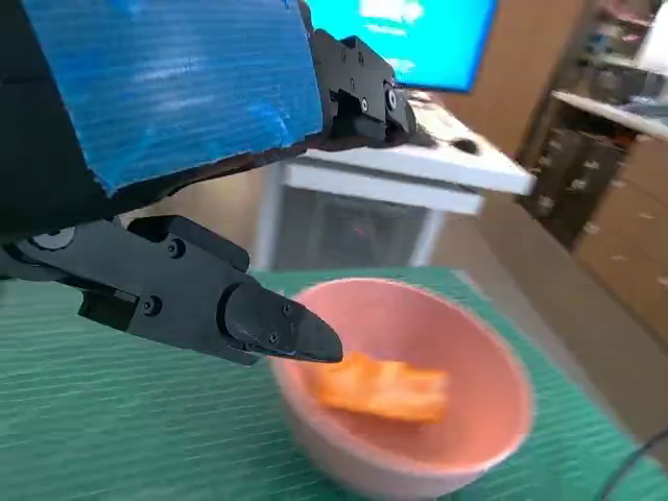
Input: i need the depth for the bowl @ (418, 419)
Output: about 0.33 meters
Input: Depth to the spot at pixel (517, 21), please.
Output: about 2.56 meters
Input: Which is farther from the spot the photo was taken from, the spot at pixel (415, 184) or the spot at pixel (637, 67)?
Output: the spot at pixel (637, 67)
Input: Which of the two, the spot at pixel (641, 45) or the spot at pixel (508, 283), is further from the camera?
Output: the spot at pixel (641, 45)
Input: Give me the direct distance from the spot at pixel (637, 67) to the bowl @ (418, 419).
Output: about 3.21 meters
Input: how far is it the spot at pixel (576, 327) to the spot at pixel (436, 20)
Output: about 1.55 meters
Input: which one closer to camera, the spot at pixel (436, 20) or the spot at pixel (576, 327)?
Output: the spot at pixel (436, 20)
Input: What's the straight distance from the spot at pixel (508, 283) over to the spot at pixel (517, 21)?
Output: about 1.71 meters
